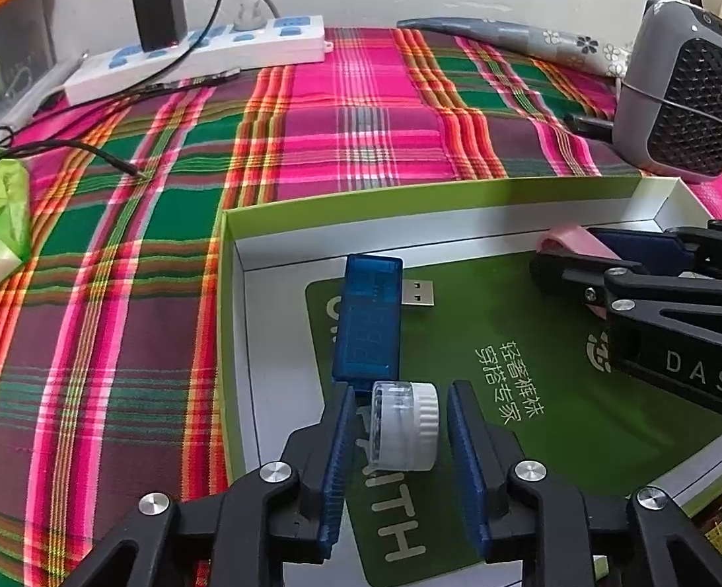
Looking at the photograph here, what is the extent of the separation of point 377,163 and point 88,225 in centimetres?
16.9

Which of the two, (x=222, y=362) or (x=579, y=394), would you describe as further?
(x=579, y=394)

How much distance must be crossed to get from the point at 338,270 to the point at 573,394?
107mm

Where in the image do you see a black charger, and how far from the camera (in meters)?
(160,14), 0.262 meters

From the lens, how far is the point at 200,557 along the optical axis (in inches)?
2.64

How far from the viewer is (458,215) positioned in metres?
0.168

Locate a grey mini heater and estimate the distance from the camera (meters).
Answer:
(689, 94), 0.173 meters

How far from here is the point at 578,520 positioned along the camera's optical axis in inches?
2.28

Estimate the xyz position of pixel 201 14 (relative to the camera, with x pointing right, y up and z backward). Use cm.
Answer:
(-22.4, 37.0, -42.3)

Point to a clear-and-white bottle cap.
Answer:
[403, 424]

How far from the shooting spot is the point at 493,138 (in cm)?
23.7

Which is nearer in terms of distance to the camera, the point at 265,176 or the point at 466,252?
the point at 466,252

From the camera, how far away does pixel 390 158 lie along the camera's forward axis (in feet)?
0.729

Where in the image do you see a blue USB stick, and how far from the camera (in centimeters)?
[366, 316], 13.9 centimeters

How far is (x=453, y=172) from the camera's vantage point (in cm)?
21.6

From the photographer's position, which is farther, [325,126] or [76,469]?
[325,126]

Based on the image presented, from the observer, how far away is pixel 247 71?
0.301 metres

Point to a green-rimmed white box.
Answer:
[230, 302]

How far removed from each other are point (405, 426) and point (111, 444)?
10.9cm

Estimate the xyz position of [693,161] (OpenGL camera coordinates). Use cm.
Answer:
(23.4, 9.5, -20.7)

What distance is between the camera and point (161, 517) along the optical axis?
6.4 centimetres

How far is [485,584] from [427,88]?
1.022 feet
